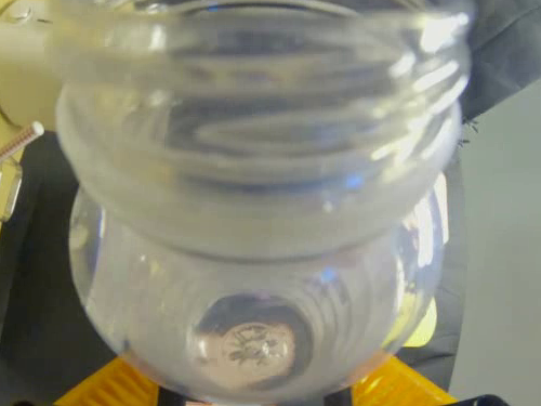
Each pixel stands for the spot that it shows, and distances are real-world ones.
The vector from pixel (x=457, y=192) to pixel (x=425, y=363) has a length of 76.8 centimetres.
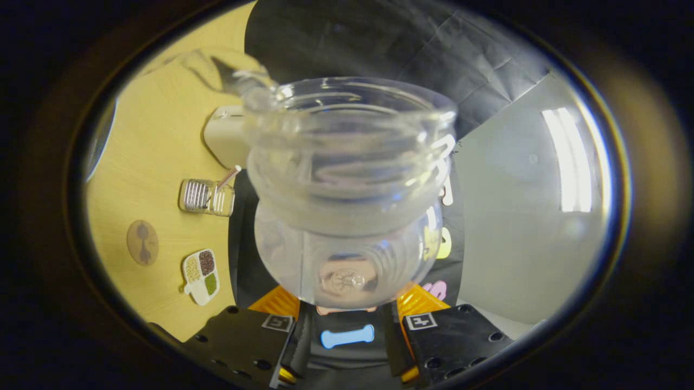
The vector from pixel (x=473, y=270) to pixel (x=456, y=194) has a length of 86.9 centimetres.
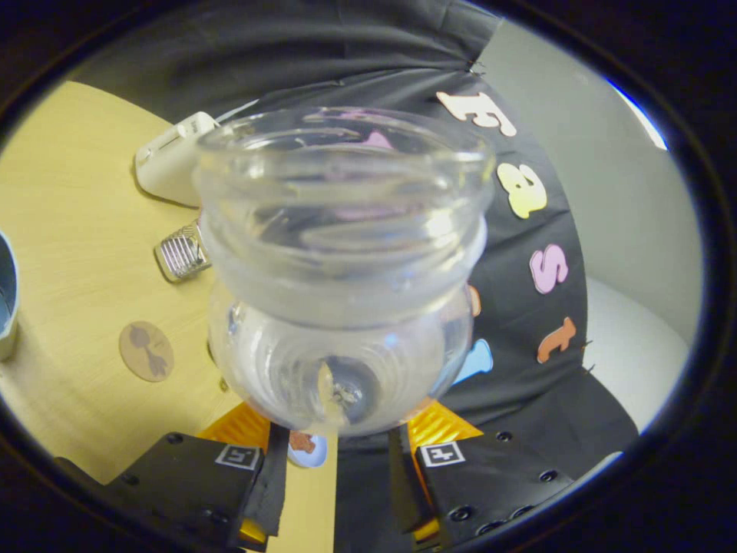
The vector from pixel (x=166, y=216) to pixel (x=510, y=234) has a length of 102.9 centimetres.
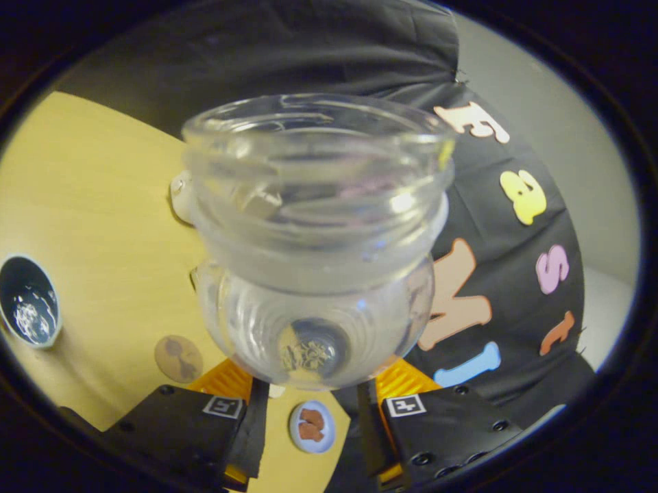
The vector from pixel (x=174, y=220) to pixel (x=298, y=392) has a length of 53.0 centimetres.
